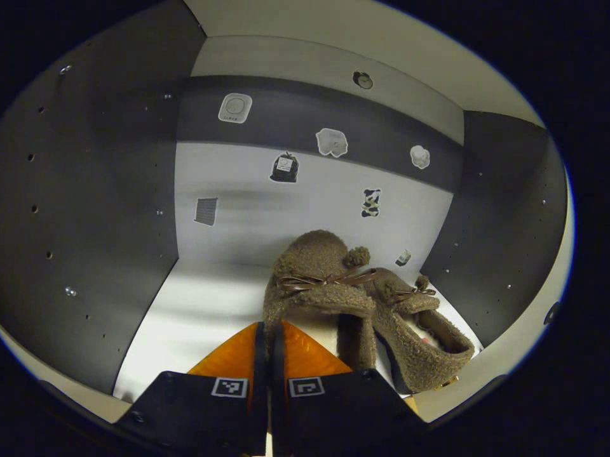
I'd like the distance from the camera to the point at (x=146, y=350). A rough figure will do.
about 13cm

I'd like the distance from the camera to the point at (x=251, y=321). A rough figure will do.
about 23cm

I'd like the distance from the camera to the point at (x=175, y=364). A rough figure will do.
about 13cm

